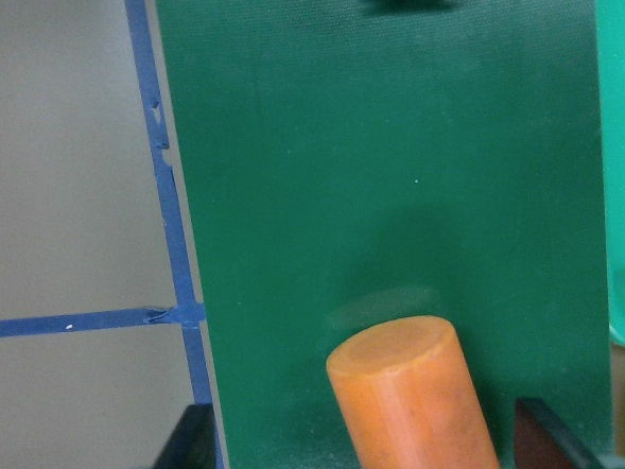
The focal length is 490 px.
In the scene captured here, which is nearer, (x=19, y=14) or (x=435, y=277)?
(x=435, y=277)

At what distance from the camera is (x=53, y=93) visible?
0.835 ft

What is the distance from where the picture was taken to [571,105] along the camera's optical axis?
0.16 metres

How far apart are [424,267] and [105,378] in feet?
0.64

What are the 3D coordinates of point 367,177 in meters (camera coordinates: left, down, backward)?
(-0.020, -0.020, -0.175)

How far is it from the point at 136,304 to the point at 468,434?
18.7 centimetres

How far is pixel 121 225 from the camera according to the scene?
26.2 cm

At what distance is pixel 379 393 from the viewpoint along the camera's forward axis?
143mm

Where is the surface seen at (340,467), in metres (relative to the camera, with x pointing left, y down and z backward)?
(-0.011, 0.091, -0.192)

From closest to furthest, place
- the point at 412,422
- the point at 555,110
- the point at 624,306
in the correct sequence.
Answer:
the point at 412,422, the point at 555,110, the point at 624,306

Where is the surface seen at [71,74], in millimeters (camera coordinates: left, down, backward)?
(122, -81, -252)

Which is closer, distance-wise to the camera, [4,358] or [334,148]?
[334,148]

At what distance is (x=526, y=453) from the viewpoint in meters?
0.14

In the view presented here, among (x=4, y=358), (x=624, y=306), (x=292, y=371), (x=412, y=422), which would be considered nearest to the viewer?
(x=412, y=422)

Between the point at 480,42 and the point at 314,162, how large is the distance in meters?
0.07

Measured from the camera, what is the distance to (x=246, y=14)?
0.17 metres

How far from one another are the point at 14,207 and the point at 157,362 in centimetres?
11.2

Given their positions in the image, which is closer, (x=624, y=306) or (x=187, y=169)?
(x=187, y=169)

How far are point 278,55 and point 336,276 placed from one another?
8.1cm

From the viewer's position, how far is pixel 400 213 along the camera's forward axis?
0.18 metres

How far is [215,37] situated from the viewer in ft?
0.56

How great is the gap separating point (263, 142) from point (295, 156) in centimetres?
1.2

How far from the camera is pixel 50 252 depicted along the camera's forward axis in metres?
0.27
